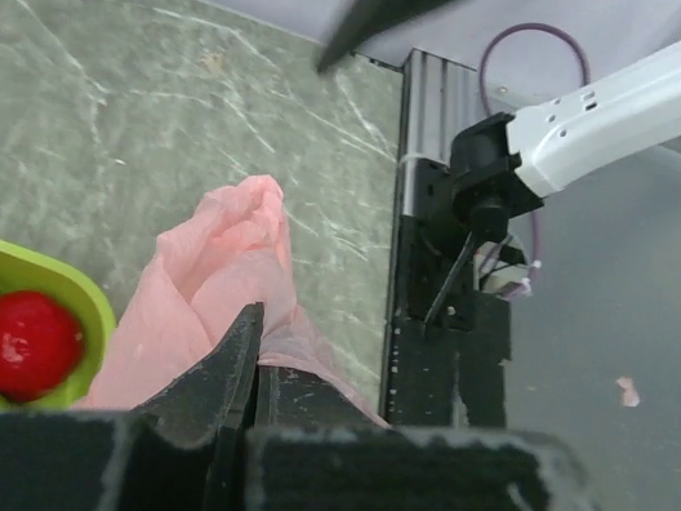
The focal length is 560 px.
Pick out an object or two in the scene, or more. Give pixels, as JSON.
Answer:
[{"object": "pink film", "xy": [228, 244]}]

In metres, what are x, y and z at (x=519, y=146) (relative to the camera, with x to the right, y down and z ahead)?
(0.143, -0.088, 0.462)

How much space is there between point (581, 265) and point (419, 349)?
0.252 m

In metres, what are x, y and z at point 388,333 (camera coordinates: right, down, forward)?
(0.044, 0.073, 0.529)

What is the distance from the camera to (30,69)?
520mm

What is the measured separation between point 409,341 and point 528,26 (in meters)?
0.438

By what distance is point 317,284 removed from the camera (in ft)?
1.723

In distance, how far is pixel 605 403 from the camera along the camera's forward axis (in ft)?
1.898

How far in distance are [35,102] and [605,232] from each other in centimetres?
65.3

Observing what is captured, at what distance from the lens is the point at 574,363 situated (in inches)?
23.18

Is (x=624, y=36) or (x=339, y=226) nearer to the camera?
(x=339, y=226)

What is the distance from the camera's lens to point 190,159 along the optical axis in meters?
0.538

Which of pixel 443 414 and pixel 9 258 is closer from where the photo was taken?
pixel 9 258

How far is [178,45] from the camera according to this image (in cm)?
60.4

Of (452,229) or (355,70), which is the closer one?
(452,229)

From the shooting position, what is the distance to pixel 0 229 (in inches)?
17.22

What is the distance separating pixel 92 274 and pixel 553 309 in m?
0.466

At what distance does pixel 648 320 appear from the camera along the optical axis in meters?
0.658
